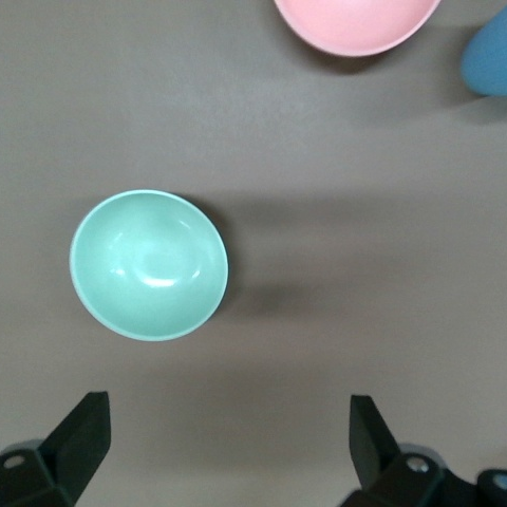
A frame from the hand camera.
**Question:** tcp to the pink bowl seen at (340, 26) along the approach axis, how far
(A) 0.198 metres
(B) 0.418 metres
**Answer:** (A)

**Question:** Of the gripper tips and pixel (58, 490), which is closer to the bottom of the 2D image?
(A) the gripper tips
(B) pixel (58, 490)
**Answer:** (B)

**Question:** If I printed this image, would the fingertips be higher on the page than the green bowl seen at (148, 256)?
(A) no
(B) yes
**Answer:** (A)

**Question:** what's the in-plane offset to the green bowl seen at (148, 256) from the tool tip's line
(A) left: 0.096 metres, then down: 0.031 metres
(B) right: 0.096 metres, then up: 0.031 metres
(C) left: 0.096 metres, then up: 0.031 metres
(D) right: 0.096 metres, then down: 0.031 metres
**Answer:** (C)

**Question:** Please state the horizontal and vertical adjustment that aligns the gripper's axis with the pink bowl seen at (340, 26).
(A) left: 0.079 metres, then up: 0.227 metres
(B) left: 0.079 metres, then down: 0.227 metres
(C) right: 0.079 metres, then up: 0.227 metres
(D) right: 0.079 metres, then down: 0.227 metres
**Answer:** (C)

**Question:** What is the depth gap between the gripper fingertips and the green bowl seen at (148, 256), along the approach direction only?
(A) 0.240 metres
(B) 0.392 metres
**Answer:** (A)

